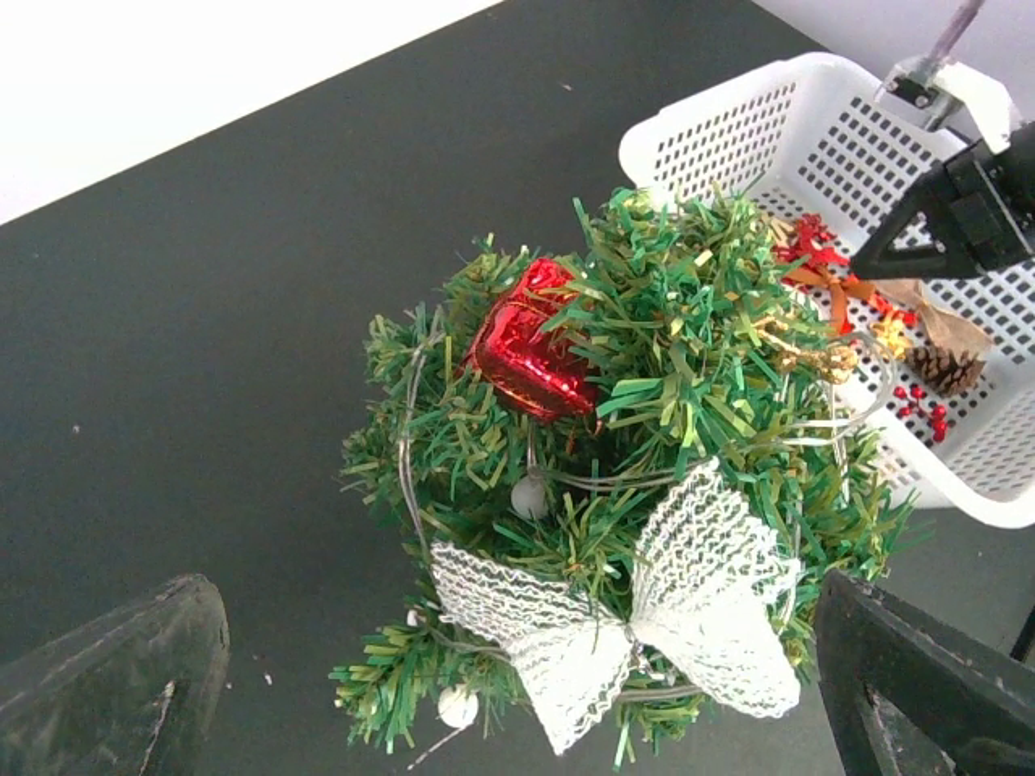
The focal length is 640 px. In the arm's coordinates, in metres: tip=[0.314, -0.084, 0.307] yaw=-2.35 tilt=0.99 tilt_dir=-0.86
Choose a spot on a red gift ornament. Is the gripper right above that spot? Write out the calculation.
Red gift ornament: pixel (529, 364)
Spot straight below the gripper: (475, 697)
Offset right in the picture ~ 0.006 m
Offset up in the picture ~ 0.074 m
Picture right, in the arm's axes = (cos(yaw), sin(yaw)) = (cos(-2.35), sin(-2.35)) = (-0.703, -0.711)
Picture up, in the arm's axes = (-sin(yaw), cos(yaw)) = (0.711, -0.703)
Move = offset right * picture right + offset up * picture up = 0.006 * (-0.703, -0.711) + 0.074 * (0.711, -0.703) = (0.048, -0.056) m
Goal = tip + move = (0.314, -0.084) + (0.048, -0.056) = (0.362, -0.140) m
Length of the move = sqrt(0.048**2 + (-0.056)**2) = 0.074 m
Lined up (within 0.02 m)? 0.074 >= 0.02, so no
